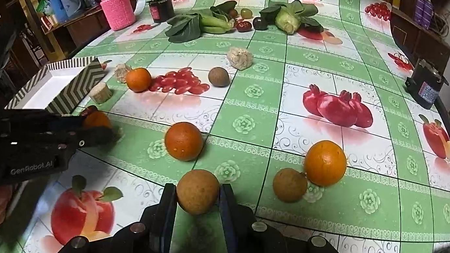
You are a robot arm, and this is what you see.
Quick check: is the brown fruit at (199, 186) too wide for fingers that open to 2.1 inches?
no
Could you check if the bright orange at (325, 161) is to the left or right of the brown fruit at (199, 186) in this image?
right
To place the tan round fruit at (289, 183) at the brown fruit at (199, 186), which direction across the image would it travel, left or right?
left
